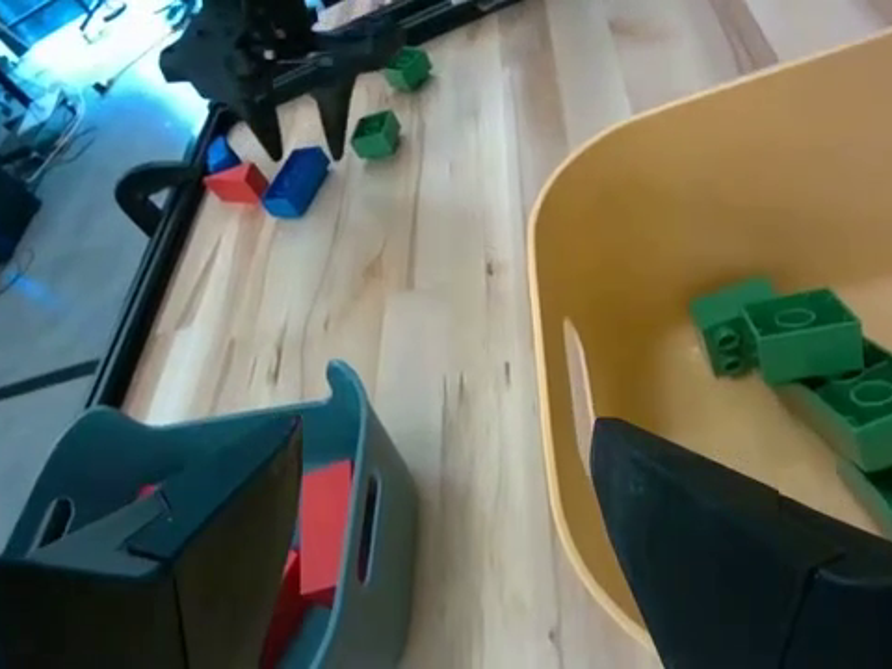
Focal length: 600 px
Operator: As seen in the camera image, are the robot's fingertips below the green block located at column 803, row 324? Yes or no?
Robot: Yes
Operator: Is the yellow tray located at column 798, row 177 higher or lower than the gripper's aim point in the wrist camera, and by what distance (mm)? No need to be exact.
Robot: Up 36mm
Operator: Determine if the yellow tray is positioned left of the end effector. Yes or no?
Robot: No
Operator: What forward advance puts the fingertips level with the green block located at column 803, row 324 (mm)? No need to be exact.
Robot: Approximately 110mm
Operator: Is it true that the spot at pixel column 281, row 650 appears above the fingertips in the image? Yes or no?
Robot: No
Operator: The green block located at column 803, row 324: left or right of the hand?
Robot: Right
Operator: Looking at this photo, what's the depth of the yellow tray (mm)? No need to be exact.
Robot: Approximately 230mm
